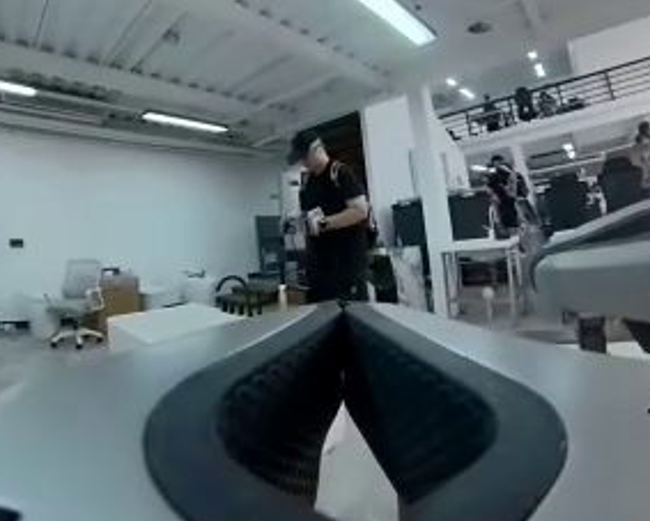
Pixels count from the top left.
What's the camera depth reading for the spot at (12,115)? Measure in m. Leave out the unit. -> 3.25
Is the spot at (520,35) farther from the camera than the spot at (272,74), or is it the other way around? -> spot at (272,74)
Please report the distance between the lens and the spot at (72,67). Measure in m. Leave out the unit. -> 2.87
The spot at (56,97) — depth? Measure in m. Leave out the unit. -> 3.19
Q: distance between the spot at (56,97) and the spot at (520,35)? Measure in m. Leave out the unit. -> 5.42
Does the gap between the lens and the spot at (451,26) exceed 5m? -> no
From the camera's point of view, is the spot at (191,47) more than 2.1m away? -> yes
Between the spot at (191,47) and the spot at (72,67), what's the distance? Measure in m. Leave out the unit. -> 1.39
